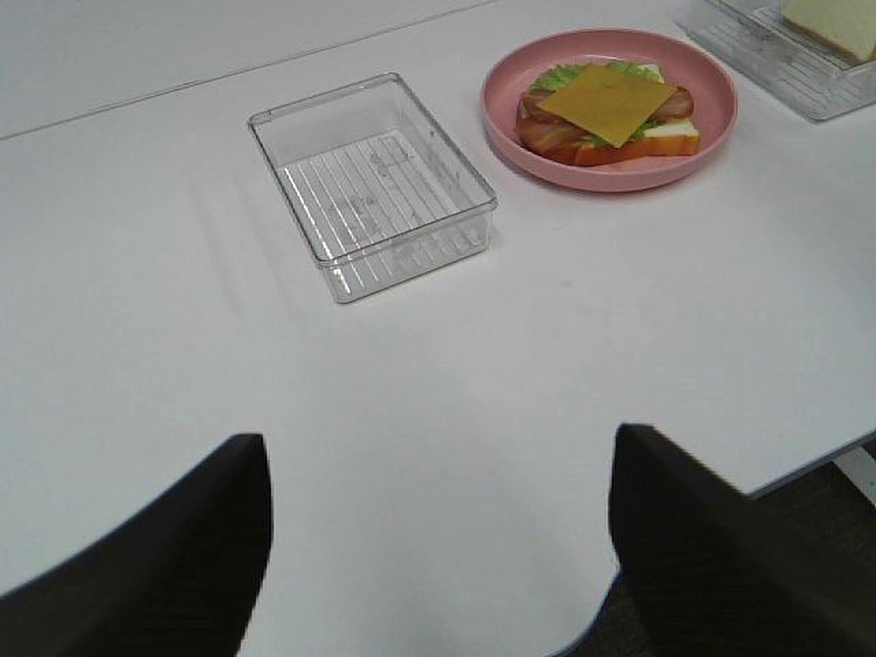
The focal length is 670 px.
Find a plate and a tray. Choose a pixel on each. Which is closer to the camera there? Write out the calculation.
Plate: at (686, 67), depth ≈ 60.2 cm
Tray: at (390, 205), depth ≈ 54.1 cm
Compare the depths: 54.1 < 60.2
Answer: tray
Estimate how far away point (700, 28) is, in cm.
66.6
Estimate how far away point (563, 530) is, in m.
0.361
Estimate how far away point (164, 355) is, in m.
0.456
